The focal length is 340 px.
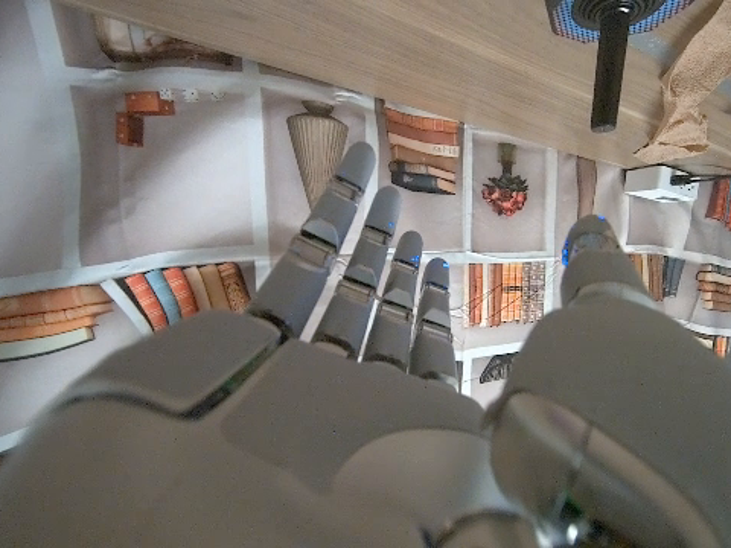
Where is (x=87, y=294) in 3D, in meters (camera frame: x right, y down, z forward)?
(-0.305, 0.022, 0.431)

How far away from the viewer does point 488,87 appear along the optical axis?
412 mm

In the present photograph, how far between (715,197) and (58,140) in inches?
48.92

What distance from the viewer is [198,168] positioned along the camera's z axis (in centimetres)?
44.4

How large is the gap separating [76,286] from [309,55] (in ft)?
1.153

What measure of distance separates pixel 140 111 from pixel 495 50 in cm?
39.6

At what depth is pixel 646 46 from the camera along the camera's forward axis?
29.1cm

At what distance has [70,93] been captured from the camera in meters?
0.424

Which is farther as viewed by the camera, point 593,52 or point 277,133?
point 277,133

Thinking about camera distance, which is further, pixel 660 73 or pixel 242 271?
pixel 242 271

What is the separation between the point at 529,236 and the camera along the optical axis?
1.927ft

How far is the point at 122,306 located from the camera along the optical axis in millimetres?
452

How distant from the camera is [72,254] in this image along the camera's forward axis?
41.9cm

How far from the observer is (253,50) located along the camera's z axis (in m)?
0.421

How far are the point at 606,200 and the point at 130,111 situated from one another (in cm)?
78.7

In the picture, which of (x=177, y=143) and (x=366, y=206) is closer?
(x=177, y=143)

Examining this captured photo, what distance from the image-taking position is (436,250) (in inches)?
21.15

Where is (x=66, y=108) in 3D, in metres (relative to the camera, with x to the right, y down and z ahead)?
(-0.315, -0.163, 0.423)

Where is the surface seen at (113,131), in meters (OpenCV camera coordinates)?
(-0.273, -0.145, 0.428)

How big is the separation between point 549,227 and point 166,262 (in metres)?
0.608

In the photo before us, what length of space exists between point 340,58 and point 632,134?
452 millimetres
